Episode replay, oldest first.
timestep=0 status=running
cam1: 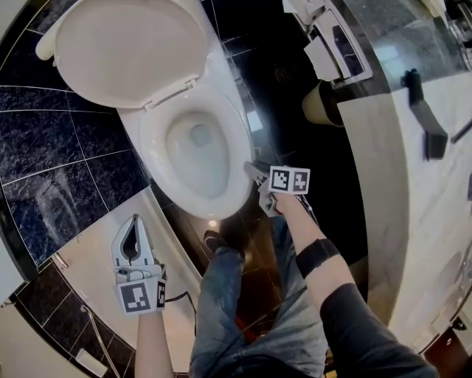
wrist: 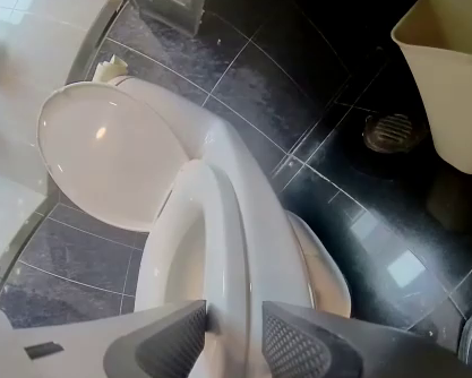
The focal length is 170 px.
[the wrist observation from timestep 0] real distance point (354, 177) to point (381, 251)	23.3 centimeters
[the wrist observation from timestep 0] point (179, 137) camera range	35.9 centimeters
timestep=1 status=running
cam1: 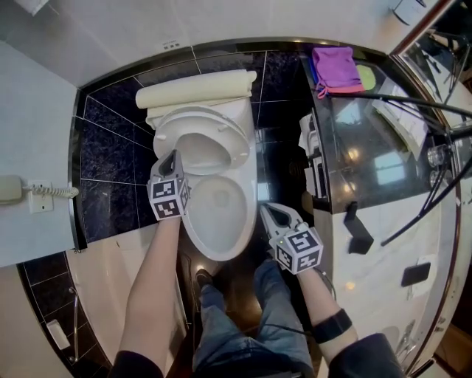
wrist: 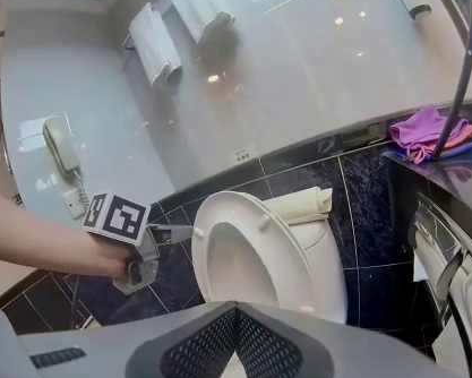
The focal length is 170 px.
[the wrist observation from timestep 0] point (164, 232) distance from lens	34.0 centimeters
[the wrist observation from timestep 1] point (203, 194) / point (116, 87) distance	66.8 centimeters
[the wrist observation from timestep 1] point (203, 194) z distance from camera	72.5 centimeters
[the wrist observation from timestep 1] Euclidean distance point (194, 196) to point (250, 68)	53.7 centimeters
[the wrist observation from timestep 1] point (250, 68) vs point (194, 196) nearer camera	point (250, 68)
